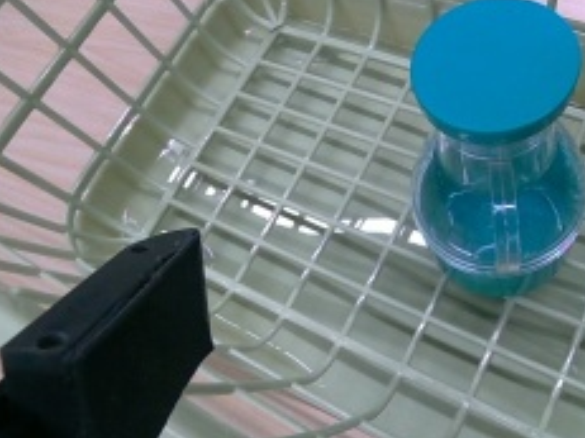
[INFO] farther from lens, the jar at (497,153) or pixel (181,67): pixel (181,67)
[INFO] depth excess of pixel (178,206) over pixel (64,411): 8.9 inches
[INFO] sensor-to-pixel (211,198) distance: 11.7 inches
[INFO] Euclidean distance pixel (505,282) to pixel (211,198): 6.4 inches
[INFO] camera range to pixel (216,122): 12.1 inches
